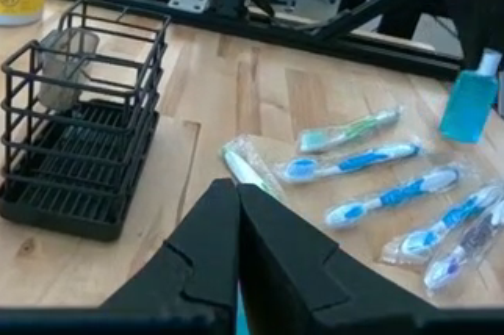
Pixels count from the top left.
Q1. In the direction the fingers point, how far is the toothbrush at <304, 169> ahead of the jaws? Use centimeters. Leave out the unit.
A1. 28.9

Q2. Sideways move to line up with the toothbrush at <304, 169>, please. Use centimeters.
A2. 8.5 to the right

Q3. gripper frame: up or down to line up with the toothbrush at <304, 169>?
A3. down

